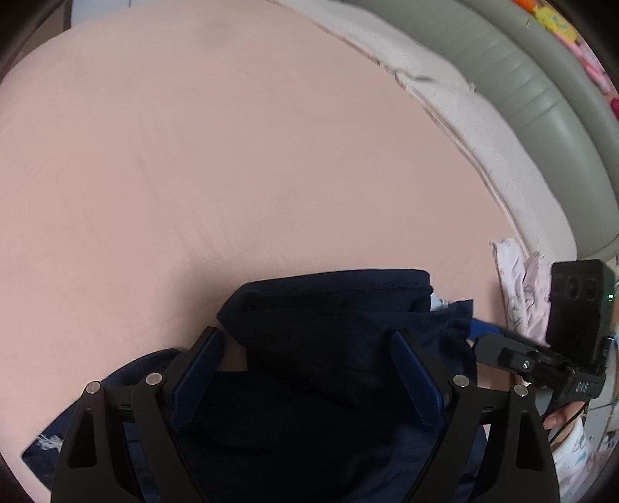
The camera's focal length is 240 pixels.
estimated depth of the spot at (208, 155): 149 millimetres.
real distance the spot at (323, 464) to the spot at (489, 175): 490 millimetres.
the spot at (267, 434) z distance from camera: 99 millimetres.
shallower of the spot at (489, 175) and the spot at (211, 199): The spot at (211, 199).
direct distance the spot at (299, 403)–the spot at (473, 98): 798 millimetres.
range to the spot at (323, 464): 91 millimetres.
